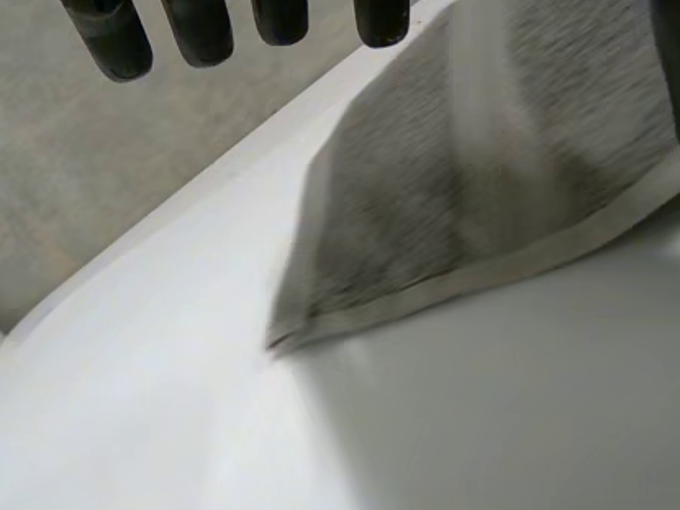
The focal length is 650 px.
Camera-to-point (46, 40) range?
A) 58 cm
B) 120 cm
A
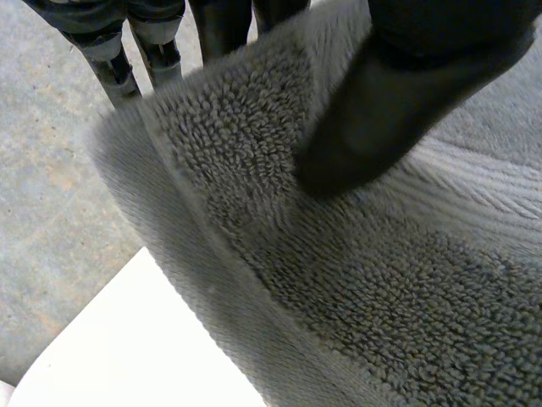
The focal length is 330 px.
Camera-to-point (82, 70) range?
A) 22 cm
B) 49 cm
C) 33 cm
B
